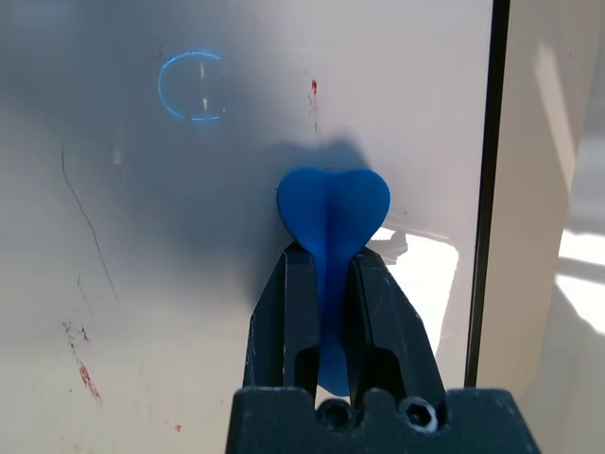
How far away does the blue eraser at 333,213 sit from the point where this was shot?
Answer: Its depth is about 10.9 cm.
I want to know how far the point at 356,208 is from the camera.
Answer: Depth: 10.9 cm.
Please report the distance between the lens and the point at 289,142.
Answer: 12.3 cm, roughly.
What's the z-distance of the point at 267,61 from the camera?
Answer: The depth is 11.2 cm.
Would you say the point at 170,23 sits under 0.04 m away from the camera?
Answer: no
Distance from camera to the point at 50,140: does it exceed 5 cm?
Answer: yes
